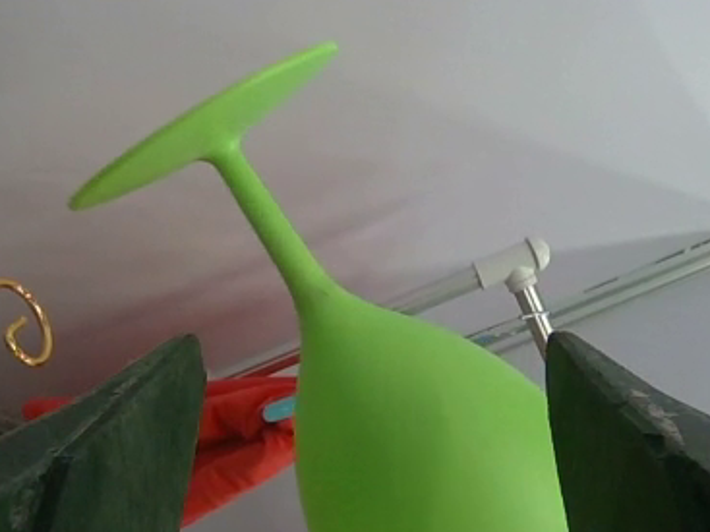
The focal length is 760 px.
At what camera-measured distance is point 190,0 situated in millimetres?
438

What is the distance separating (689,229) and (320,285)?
2.773 ft

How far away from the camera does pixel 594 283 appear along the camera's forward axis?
970mm

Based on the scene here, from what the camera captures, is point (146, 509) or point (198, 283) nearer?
point (146, 509)

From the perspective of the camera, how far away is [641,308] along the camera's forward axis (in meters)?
0.998

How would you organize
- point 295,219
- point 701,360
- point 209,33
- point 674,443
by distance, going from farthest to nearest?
point 701,360, point 295,219, point 209,33, point 674,443

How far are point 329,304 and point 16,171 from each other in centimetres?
38.4

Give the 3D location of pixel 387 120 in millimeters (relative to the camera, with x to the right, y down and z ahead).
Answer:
(25, -111, 574)

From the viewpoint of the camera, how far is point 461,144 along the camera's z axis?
628 millimetres

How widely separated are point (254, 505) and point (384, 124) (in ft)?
2.100

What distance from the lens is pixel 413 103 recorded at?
1.856 feet

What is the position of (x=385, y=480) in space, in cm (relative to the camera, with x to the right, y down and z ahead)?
(0.7, 5.0, 17.7)

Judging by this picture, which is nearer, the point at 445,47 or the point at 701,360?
the point at 445,47

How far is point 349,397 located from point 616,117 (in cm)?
56.3

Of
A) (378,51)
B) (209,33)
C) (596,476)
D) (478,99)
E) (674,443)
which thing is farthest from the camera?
(478,99)

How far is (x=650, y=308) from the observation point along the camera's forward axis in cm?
99.6

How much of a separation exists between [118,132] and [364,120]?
17.7cm

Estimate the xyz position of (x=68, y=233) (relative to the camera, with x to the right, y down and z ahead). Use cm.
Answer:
(-21.3, -2.5, 56.8)

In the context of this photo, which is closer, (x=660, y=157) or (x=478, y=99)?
(x=478, y=99)

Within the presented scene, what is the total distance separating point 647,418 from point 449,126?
1.720 feet

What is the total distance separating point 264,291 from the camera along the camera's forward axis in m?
0.718

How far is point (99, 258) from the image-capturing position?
1.978ft

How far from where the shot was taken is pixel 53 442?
0.093 m
